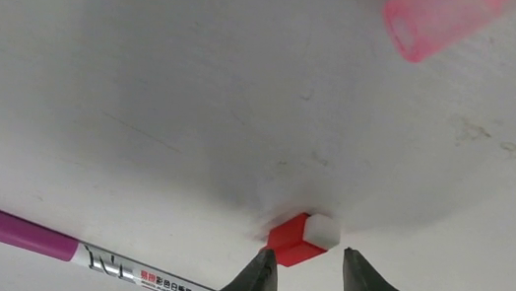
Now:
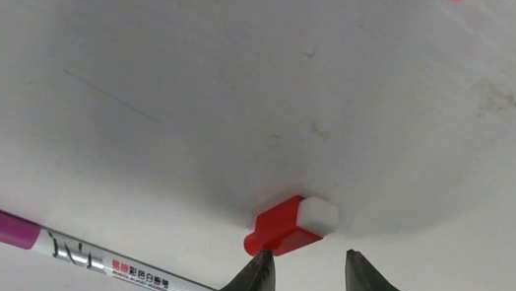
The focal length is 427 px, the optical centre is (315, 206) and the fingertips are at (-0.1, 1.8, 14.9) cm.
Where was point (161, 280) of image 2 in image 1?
[185, 289]
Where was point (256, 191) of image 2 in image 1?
[268, 208]
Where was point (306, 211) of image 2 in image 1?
[312, 227]
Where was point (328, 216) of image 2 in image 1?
[331, 231]
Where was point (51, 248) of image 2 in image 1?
[87, 259]
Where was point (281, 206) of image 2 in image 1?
[290, 222]
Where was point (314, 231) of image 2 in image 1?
[319, 244]
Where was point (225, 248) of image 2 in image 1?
[242, 259]
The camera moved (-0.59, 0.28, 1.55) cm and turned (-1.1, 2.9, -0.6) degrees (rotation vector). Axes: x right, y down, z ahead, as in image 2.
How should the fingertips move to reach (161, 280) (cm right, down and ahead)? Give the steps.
Same point in image 1: (185, 289)
Lens distortion: small
Without the rotation = (185, 289) rotated by (1.1, -2.9, 0.6) degrees = (161, 280)
Disparity in x = 161 - 161 = 0 px, too small to triangulate
Depth ≈ 21.0 cm
Right of the camera = (x - centre x) · depth / focal length = (161 - 315) · 21.0 / 427 = -7.6 cm
Down from the camera = (y - centre y) · depth / focal length = (280 - 206) · 21.0 / 427 = 3.6 cm
Offset = (right, down, depth) - fingertips = (-7.6, 3.6, 21.0) - (-0.1, 1.8, 14.9) = (-7.5, 1.8, 6.1) cm
Between the fingers? no
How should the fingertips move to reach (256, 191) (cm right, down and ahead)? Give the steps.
Same point in image 1: (268, 208)
Lens distortion: small
Without the rotation = (268, 208) rotated by (1.1, -2.9, 0.6) degrees = (246, 199)
Disparity in x = 246 - 256 = -10 px
Pixels from centre = 246 - 315 = -69 px
Depth = (focal length · move right - pixels from centre · move ahead) / disparity = (427 · (-0.59) - (-69) · 1.55) / (-10) = (-251.93 - (-106.95)) / (-10) = -144.98 / (-10) = 14.5 cm
Right of the camera = (x - centre x) · depth / focal length = (256 - 315) · 14.5 / 427 = -2.0 cm
Down from the camera = (y - centre y) · depth / focal length = (191 - 206) · 14.5 / 427 = -0.5 cm
Offset = (right, down, depth) - fingertips = (-2.0, -0.5, 14.5) - (-0.1, 1.8, 14.9) = (-1.9, -2.3, -0.4) cm
Between the fingers? maybe
